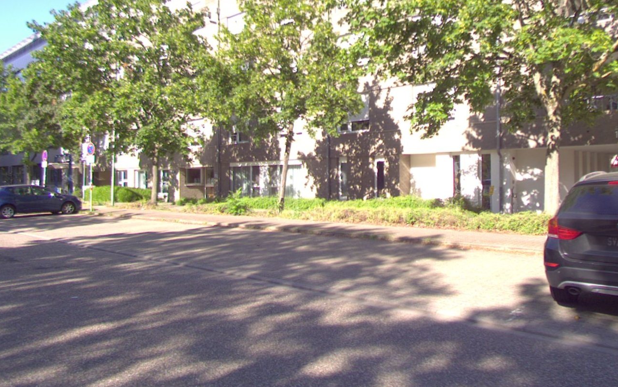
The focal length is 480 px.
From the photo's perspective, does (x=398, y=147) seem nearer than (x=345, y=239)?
No

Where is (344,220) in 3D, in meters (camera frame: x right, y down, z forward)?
(1.13, 0.81, 15.10)

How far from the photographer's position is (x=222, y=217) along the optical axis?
61.8ft

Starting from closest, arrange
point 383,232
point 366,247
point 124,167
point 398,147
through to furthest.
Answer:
point 366,247 < point 383,232 < point 398,147 < point 124,167

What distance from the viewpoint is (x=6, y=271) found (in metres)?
8.90

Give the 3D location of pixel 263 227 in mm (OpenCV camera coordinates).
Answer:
(-1339, 993, 14512)

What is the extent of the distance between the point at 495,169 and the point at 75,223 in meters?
16.4

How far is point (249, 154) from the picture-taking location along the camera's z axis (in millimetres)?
27652

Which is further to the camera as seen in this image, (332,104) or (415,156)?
(415,156)

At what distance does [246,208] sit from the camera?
19.1 metres

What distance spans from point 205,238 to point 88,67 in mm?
12955

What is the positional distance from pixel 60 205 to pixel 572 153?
74.2 feet

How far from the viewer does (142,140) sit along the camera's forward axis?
21.3m

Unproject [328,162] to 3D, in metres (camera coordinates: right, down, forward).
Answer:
(0.98, -1.45, 23.20)

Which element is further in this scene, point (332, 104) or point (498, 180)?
point (498, 180)

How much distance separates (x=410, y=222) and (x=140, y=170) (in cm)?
2810

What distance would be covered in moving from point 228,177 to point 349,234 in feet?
58.8

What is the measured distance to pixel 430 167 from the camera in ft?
66.6

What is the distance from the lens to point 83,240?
45.1 feet

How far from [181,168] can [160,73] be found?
9787 mm

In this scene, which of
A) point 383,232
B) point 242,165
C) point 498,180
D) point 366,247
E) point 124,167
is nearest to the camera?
point 366,247

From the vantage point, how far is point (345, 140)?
22.5 meters

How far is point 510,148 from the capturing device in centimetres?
1709
